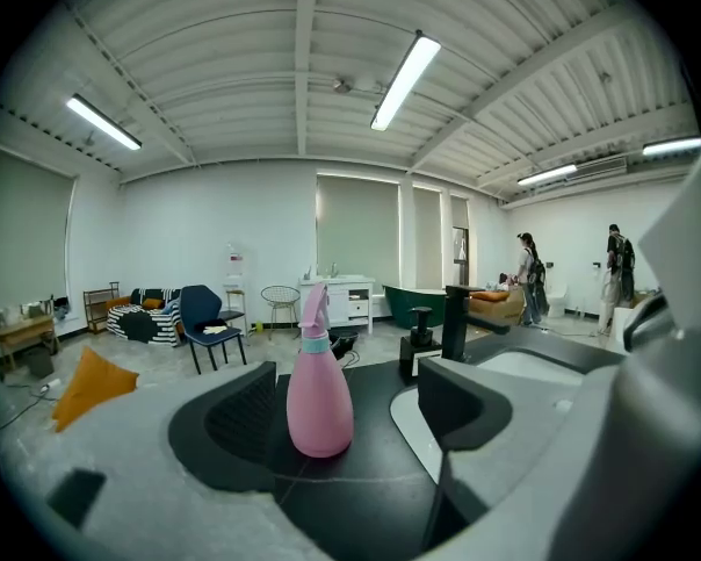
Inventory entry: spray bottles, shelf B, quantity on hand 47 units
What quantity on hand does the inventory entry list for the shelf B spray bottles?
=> 47 units
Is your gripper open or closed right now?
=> Open
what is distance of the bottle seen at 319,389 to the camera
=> Looks like 0.17 metres.
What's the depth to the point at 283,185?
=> The depth is 2.53 metres.
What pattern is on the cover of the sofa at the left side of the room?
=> It has a bold black-and-white striped pattern.
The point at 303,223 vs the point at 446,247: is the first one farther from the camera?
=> no
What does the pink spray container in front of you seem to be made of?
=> Plastic
